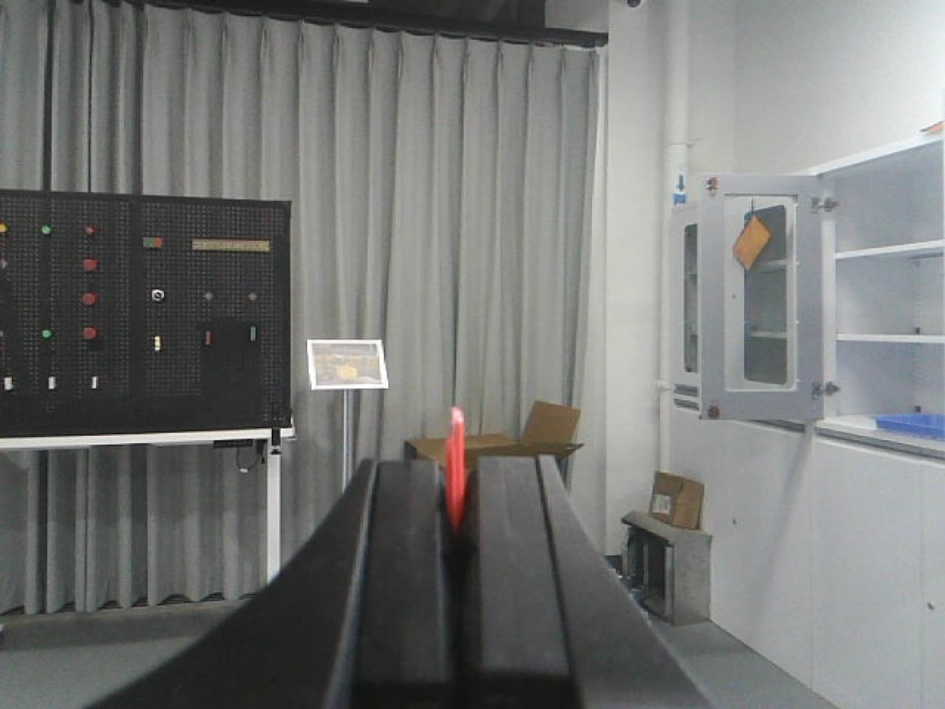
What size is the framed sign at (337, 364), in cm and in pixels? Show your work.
True size ≈ 28.2 cm
Edge pixels: (309, 364), (384, 364)
Apparent size = 384 − 309 = 75 px
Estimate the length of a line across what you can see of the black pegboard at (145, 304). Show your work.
True size ≈ 75.1 cm
Edge pixels: (145, 197), (145, 432)
Apparent size = 432 − 197 = 235 px
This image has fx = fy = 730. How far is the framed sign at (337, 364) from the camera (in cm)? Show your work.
Depth = focal length × true size / apparent size = 730 × 28.2 / 75 = 274.5 cm
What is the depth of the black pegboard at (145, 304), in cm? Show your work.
Depth = focal length × true size / apparent size = 730 × 75.1 / 235 = 233.3 cm
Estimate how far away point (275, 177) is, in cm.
309.1
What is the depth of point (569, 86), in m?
3.42
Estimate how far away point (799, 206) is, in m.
2.37
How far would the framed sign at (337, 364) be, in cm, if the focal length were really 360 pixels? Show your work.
Depth = focal length × true size / apparent size = 360 × 28.2 / 75 = 135.4 cm
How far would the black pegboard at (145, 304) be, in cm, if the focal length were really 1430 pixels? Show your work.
Depth = focal length × true size / apparent size = 1430 × 75.1 / 235 = 457.0 cm
